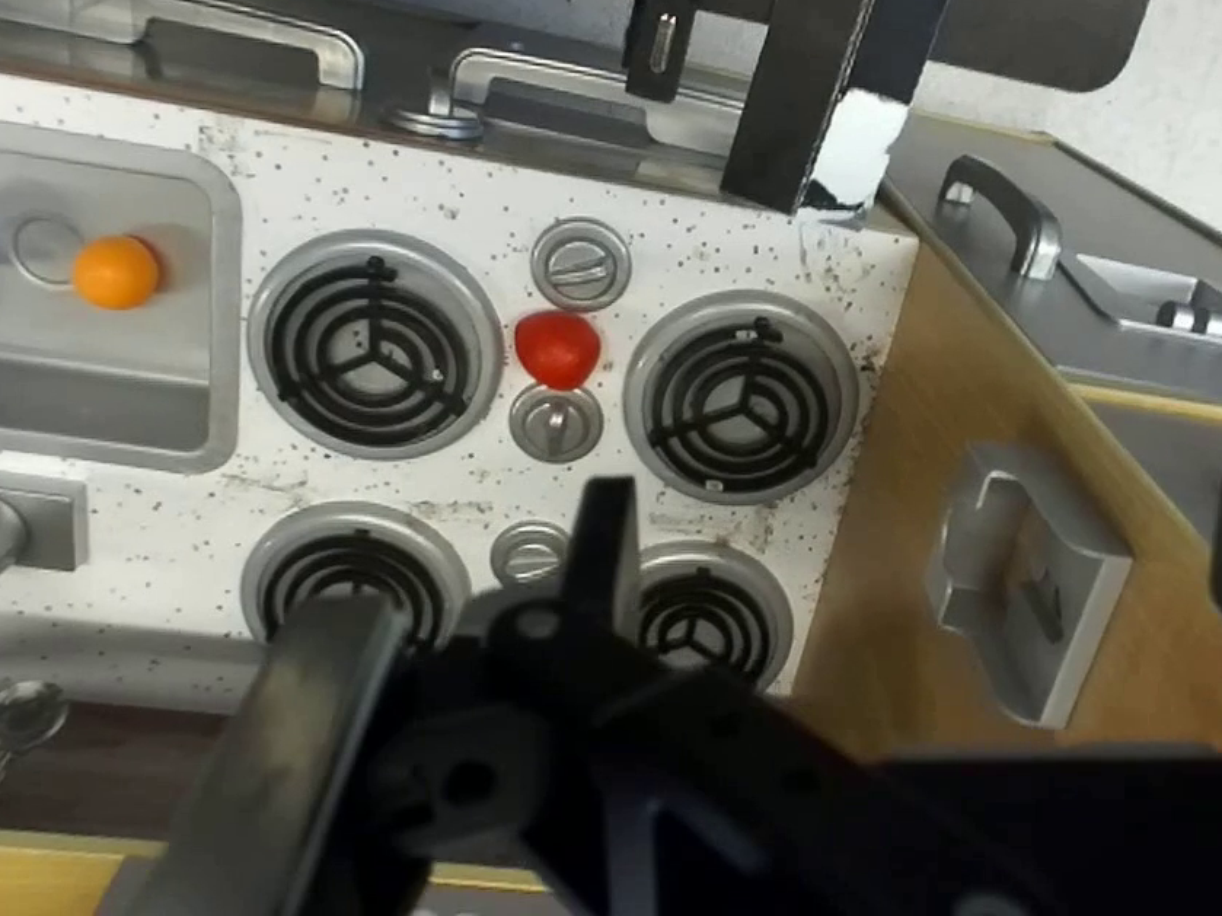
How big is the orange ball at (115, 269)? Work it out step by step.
Real size ≈ 4.0 cm
Opposite edges: (115, 236), (115, 309)
Apparent size = 309 - 236 = 73 px
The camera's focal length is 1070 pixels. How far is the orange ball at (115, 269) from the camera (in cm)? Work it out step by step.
Depth = focal length × real size / apparent size = 1070 × 4.0 / 73 = 58.6 cm
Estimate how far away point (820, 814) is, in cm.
7.9
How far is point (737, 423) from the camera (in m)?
0.604
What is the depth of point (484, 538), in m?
0.629
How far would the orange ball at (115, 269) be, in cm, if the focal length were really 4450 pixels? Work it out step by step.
Depth = focal length × real size / apparent size = 4450 × 4.0 / 73 = 243.8 cm
